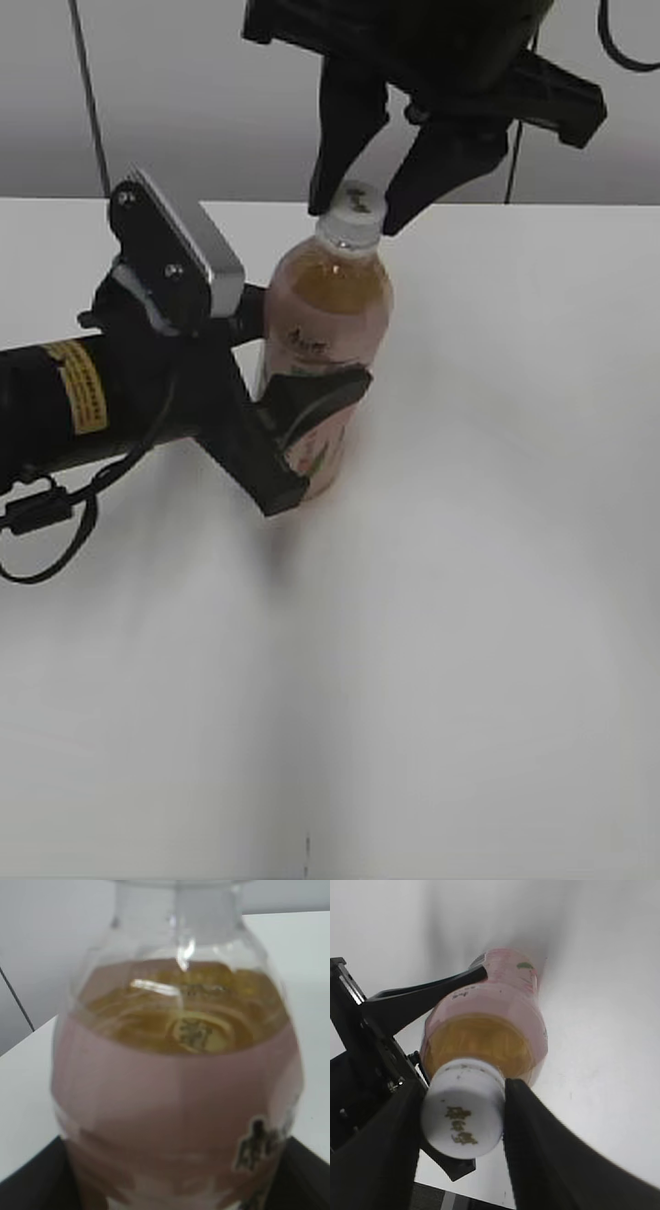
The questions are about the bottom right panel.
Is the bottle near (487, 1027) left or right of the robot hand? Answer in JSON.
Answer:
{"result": "right"}
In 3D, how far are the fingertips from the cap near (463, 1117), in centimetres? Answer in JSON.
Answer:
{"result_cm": 1.1}
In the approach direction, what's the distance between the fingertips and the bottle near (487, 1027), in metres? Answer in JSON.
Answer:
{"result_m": 0.030}
